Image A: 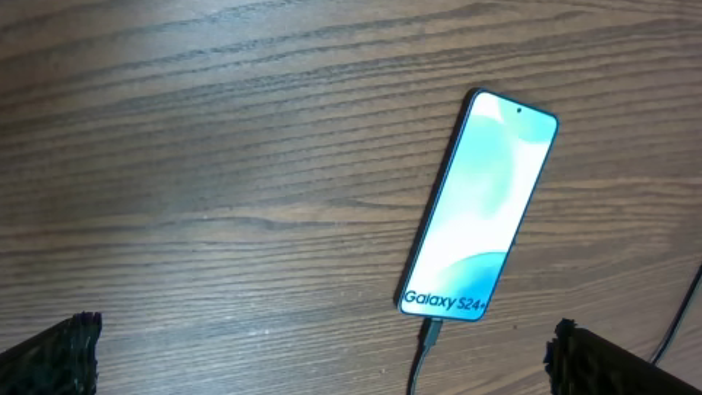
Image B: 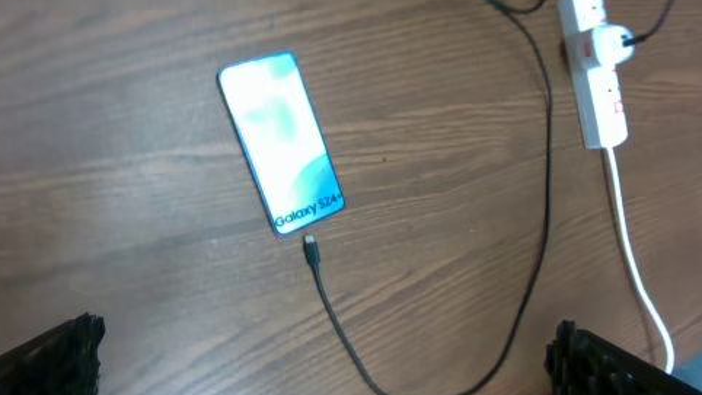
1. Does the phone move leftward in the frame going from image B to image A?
no
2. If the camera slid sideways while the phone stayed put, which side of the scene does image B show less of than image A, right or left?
left
